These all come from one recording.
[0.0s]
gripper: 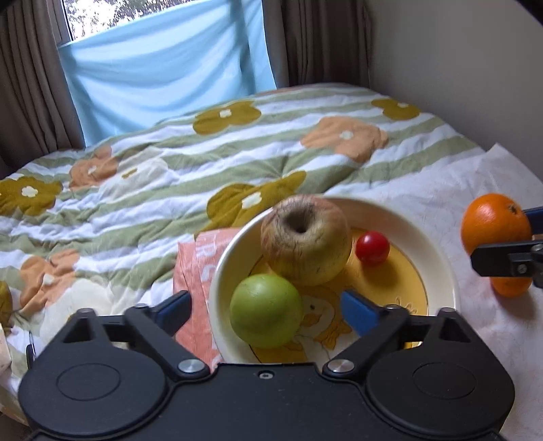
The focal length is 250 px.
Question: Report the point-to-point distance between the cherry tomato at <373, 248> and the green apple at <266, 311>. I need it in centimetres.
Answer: 11 cm

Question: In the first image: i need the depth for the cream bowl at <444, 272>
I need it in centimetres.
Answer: 17 cm

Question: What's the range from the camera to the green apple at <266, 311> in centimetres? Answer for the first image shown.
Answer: 15 cm

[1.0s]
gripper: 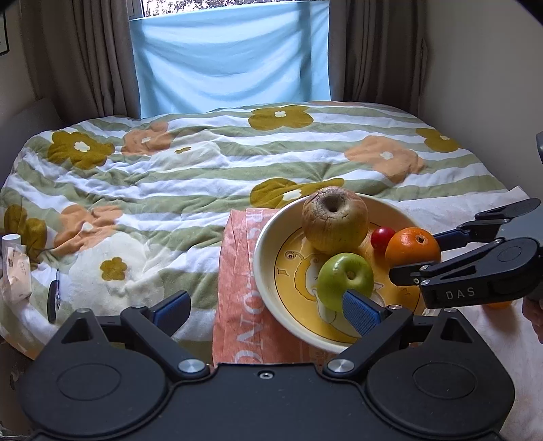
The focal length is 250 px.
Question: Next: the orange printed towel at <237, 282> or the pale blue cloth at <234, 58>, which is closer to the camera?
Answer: the orange printed towel

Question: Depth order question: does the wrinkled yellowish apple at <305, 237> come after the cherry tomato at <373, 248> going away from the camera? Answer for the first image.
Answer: no

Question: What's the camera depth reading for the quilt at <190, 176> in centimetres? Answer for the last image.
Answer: 75 cm

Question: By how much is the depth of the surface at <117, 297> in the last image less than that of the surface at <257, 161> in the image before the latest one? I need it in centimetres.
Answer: 23 cm

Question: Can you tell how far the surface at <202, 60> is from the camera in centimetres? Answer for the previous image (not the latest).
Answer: 109 cm

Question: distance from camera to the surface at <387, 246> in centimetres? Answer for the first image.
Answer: 21 cm

